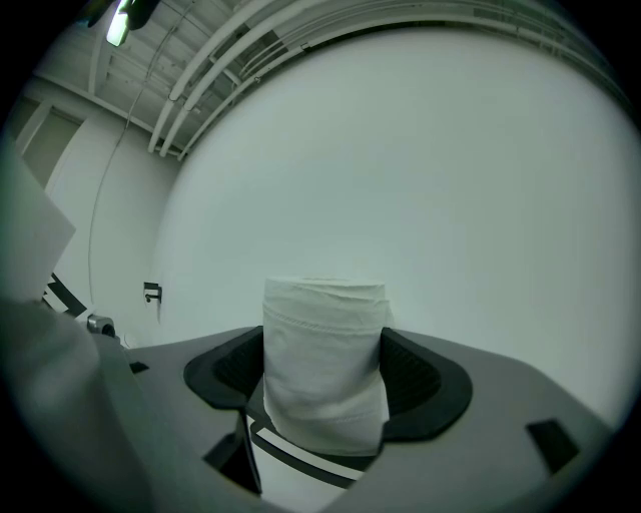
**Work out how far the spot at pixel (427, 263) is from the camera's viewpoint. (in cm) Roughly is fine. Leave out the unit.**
14

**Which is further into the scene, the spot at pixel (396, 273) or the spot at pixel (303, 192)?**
spot at pixel (303, 192)

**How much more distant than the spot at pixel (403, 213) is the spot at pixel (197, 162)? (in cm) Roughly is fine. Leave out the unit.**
61

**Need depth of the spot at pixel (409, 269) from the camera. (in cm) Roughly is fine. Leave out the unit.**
15

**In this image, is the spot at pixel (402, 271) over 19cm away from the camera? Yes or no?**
no

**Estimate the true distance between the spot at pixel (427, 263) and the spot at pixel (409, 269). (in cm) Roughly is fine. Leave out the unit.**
2

